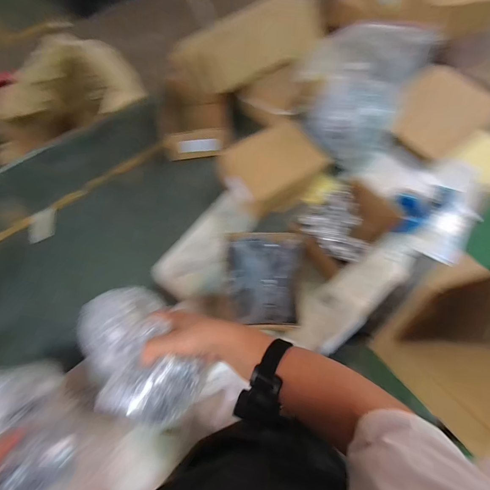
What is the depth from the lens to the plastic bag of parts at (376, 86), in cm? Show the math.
Edges: (426, 27), (344, 172)
True size across the line of sight ≈ 36.4 cm
Apparent size = √((426 − 344)² + (172 − 27)²) = 167 px
Focal length ≈ 270 px
Distance from the camera = focal length × true size / apparent size = 270 × 36.4 / 167 = 58.9 cm
